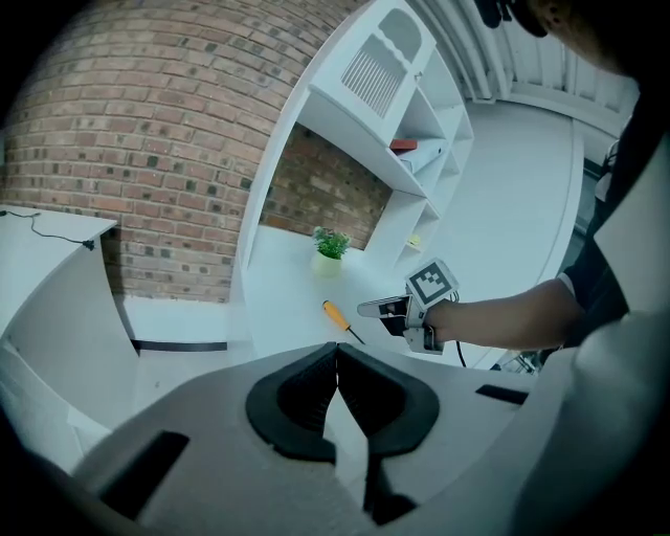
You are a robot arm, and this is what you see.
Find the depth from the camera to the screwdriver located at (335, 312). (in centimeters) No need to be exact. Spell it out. Forty centimetres
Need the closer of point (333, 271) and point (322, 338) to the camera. Point (322, 338)
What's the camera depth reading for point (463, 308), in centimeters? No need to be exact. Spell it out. Twenty-one centimetres
